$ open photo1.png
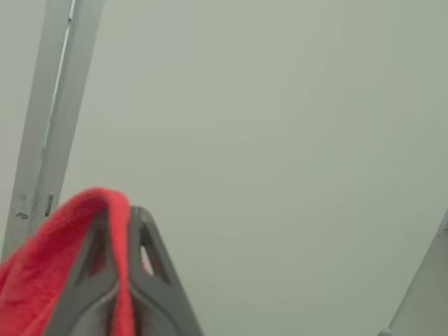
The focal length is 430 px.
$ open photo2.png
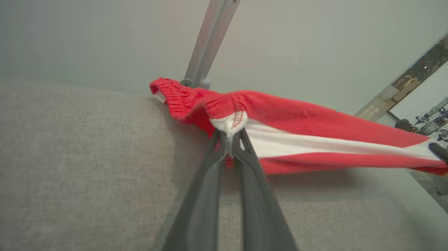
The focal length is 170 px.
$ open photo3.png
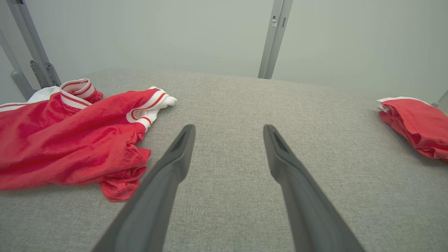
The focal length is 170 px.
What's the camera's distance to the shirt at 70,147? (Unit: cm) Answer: It's roughly 18 centimetres from the lens.
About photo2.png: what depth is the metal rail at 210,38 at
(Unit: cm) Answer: It's 39 centimetres away.
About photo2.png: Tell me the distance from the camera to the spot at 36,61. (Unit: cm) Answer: Maybe 31 centimetres.
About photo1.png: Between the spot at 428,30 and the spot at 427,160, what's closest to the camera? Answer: It looks like the spot at 428,30 is nearer.
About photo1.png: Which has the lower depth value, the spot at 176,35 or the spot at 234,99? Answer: Going with the spot at 176,35.
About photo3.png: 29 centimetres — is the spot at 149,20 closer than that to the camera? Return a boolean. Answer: false
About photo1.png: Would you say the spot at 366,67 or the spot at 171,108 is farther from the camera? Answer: That would be the spot at 366,67.
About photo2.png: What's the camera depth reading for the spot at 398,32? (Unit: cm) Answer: Its depth is about 54 centimetres.
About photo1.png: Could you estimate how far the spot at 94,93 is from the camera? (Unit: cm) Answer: Maybe 53 centimetres.
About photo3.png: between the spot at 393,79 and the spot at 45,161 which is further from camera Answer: That's the spot at 393,79.
